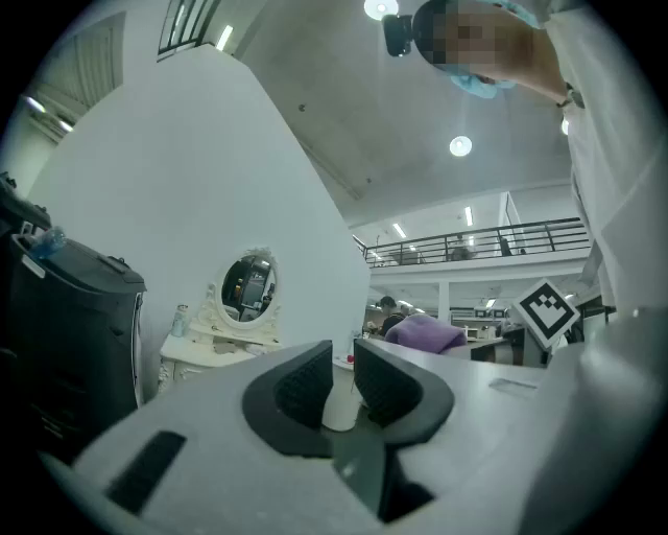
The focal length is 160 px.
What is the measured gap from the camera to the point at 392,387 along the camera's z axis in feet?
0.216

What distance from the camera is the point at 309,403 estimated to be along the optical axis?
2.84 inches

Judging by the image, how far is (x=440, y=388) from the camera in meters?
0.048

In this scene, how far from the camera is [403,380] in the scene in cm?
6.1

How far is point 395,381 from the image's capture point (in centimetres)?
6.5

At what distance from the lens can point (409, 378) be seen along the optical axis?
0.058m

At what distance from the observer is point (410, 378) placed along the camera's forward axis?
0.058m

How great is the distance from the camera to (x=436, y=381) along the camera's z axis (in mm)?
52
